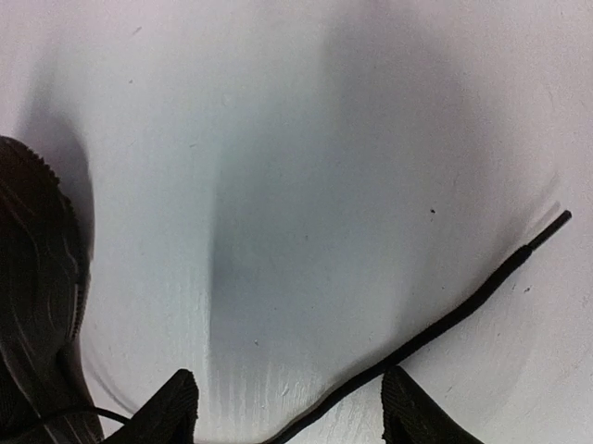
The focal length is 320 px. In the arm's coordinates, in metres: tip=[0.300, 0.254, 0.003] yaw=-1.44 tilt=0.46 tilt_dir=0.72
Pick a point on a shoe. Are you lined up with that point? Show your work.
Shoe: pixel (44, 263)
Spot straight below the gripper: (303, 368)
Error right in the image ≈ -0.098 m
Error up in the image ≈ 0.035 m
Image right, in the arm's axes = (cos(yaw), sin(yaw)) = (cos(-1.44), sin(-1.44)) = (0.130, -0.991)
Image up, in the arm's axes = (-sin(yaw), cos(yaw)) = (0.991, 0.130)
Move = error right · image right + error up · image up = -0.098 · (0.130, -0.991) + 0.035 · (0.991, 0.130) = (0.022, 0.102) m
New position = tip + move = (0.300, 0.254) + (0.022, 0.102) = (0.322, 0.356) m
Distance to move = √(0.022² + 0.102²) = 0.104 m
Lined up (within 0.02 m)? 0.104 ≥ 0.02, so no
